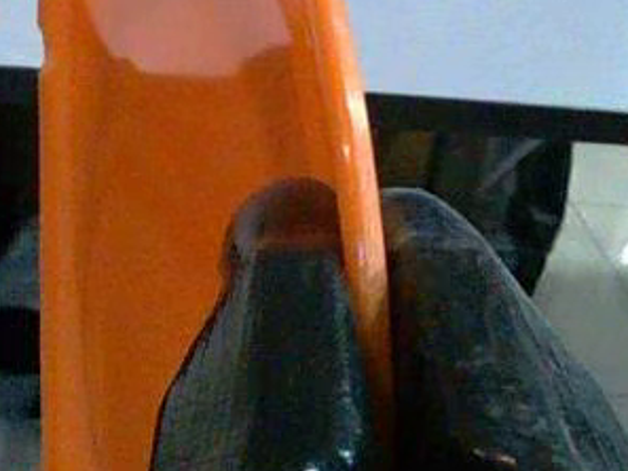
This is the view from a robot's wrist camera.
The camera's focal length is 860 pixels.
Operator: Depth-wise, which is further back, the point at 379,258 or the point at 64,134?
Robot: the point at 64,134
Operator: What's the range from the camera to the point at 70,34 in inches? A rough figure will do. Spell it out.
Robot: eight inches
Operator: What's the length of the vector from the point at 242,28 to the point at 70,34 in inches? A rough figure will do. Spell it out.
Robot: three inches
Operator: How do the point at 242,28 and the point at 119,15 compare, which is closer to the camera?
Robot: the point at 242,28
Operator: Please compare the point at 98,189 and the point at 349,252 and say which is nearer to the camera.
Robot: the point at 349,252
